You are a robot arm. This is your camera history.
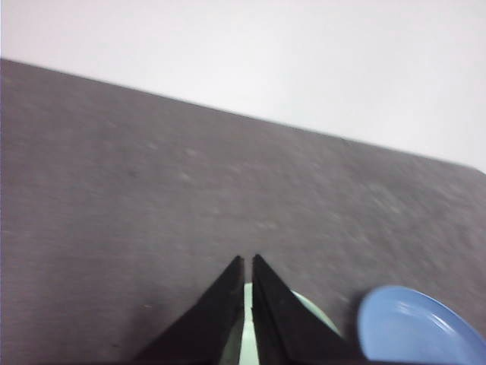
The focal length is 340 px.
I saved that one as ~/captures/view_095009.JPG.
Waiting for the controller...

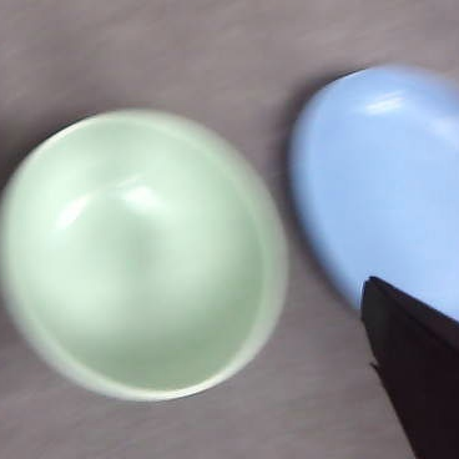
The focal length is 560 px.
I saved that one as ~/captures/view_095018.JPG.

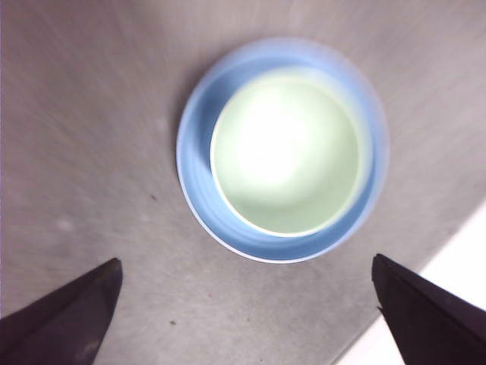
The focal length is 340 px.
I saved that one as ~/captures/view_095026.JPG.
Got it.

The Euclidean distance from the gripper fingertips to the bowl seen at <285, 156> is 9.1 inches.
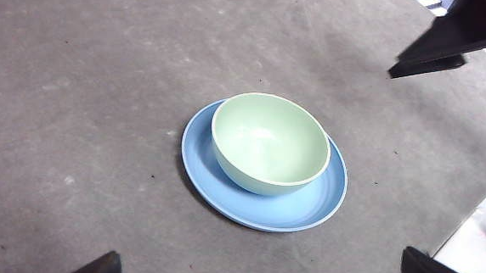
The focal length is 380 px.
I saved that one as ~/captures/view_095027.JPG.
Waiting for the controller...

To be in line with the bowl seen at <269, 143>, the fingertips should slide 0.3 inches to the right.
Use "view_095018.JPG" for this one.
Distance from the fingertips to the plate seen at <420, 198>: 13.1 inches.
